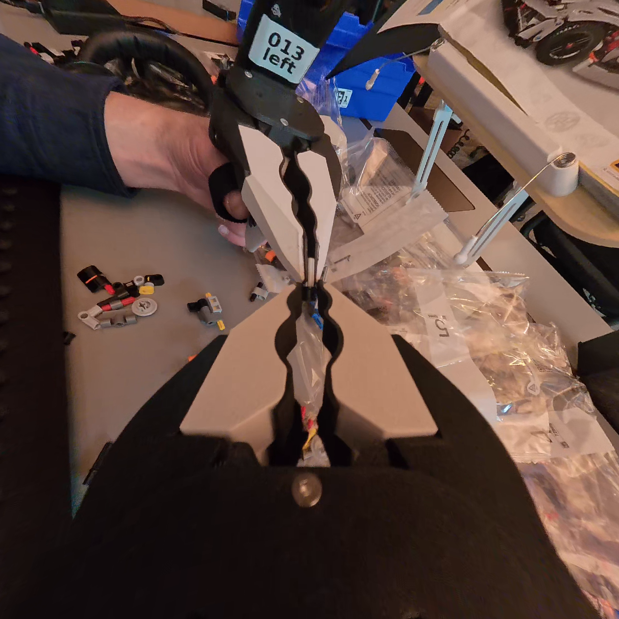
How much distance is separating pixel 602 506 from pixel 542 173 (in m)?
0.280

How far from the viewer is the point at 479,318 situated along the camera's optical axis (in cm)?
27.9

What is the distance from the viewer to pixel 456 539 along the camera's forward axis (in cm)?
4.3

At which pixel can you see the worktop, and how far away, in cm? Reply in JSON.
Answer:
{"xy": [151, 234], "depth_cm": 26.8}

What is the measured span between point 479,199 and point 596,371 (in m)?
0.356

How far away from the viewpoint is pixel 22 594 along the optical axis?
0.403 ft

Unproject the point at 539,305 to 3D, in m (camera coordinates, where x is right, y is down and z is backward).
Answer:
(0.348, -0.007, -0.394)

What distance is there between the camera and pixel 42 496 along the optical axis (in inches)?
5.63

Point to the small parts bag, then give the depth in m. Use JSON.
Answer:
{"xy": [309, 361], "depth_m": 0.246}

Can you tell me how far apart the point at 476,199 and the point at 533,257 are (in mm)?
153

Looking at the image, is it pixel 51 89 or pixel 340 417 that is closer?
pixel 340 417

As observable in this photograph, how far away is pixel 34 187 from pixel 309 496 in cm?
34.5

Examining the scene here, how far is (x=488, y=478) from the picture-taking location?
55 mm

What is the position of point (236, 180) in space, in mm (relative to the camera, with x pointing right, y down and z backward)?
(-45, -79, -160)

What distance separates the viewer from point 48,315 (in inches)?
7.51

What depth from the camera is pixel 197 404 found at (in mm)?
69

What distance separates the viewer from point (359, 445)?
0.231 ft

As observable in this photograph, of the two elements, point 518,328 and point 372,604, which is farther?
point 518,328

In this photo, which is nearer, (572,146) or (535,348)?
(572,146)
